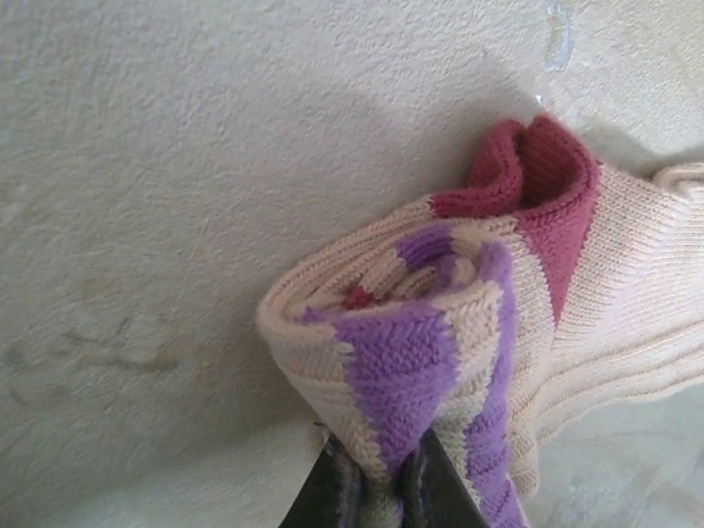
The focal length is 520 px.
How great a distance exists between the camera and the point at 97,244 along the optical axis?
0.248ft

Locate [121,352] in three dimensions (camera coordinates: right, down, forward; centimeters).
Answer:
(-3.6, 1.4, 8.3)

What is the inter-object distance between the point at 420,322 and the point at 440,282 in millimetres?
19

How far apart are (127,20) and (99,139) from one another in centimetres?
1.6

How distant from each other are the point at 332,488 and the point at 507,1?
0.094 m

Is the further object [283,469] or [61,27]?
[283,469]

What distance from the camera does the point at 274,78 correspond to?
0.081 meters

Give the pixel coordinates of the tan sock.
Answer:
(643, 283)

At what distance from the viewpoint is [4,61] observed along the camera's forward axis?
0.063 m

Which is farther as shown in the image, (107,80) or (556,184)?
(556,184)

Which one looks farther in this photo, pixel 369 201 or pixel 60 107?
pixel 369 201

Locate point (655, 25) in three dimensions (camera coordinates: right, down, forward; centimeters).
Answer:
(7.8, -6.1, 12.8)

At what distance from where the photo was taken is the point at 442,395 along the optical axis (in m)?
0.074

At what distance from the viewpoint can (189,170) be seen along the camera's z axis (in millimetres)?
79

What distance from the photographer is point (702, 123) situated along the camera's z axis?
0.156 meters

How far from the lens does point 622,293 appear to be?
0.135 metres

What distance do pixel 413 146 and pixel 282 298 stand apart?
39 millimetres

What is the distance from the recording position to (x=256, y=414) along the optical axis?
101 millimetres

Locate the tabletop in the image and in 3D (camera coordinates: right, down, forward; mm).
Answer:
[151,148], at (-29, -17, 75)
